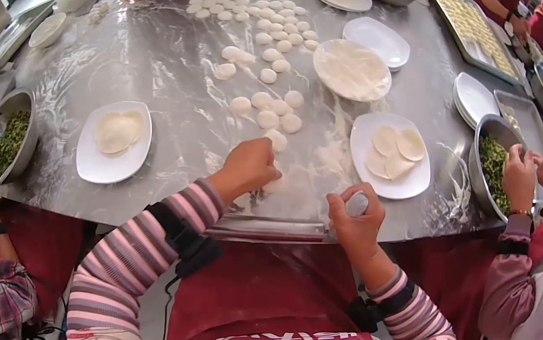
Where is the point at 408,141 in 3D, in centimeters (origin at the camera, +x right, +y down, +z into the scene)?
(28.8, -5.7, 48.6)

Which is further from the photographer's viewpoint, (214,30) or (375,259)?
(214,30)

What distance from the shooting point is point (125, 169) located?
42.9 cm

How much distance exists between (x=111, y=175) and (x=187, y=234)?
0.25 m

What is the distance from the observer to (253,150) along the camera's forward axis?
1.256ft

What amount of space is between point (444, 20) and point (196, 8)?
0.92m

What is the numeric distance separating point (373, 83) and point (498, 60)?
794 mm

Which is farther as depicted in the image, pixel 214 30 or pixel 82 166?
pixel 214 30

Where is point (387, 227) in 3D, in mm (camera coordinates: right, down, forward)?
(218, 109, 440)

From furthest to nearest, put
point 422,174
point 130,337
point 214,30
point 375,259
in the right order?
point 214,30
point 422,174
point 375,259
point 130,337

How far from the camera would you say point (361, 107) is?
52.4cm

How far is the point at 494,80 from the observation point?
0.66m

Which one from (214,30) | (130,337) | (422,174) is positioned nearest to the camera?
(130,337)

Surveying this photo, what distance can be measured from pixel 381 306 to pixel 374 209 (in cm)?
16.3

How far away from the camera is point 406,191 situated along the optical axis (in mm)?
453

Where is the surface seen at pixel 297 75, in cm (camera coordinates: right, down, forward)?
(5.7, -20.9, 54.2)

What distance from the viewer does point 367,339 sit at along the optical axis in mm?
271

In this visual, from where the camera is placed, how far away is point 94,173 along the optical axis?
0.42m

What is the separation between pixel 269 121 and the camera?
0.49 m

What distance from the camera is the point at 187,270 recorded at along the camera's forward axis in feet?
1.04

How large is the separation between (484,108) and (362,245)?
632mm

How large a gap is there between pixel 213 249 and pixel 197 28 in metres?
0.56
